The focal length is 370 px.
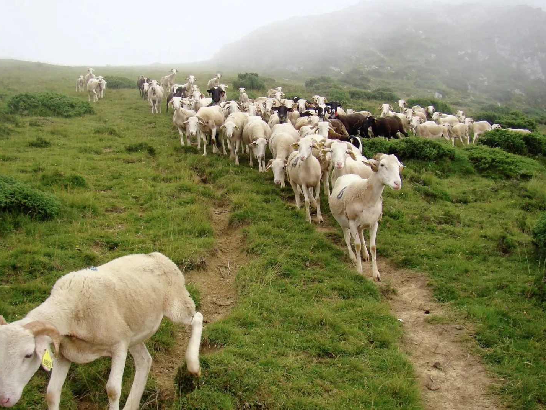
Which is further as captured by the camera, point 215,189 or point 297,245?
point 215,189

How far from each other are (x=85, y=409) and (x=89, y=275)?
57.2 inches

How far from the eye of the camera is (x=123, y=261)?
4.01 metres

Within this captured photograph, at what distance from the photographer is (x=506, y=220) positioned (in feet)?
30.5

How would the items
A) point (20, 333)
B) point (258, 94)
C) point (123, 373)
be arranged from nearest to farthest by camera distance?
point (20, 333) < point (123, 373) < point (258, 94)

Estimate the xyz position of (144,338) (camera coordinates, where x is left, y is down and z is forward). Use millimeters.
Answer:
(1318, 1357, 3781)

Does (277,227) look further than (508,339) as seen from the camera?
Yes

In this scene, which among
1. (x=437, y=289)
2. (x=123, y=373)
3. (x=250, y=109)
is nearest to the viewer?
(x=123, y=373)

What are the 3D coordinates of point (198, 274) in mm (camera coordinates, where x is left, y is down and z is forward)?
(1317, 1209, 6523)

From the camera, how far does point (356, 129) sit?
661 inches

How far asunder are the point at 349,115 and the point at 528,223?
9.84 meters

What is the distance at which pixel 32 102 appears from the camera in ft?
58.5

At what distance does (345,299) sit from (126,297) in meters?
3.69

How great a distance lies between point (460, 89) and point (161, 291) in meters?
70.1

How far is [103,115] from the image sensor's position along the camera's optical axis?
19.3m

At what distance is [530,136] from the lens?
17.3 m

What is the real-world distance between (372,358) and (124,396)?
2976mm

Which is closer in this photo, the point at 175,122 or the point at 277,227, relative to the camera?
the point at 277,227

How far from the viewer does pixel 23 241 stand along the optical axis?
622 cm

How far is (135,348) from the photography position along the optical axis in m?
3.95

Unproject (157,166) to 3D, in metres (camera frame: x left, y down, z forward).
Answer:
(3.71, -1.22, 11.84)

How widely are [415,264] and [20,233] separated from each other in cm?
739

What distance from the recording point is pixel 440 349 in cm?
532
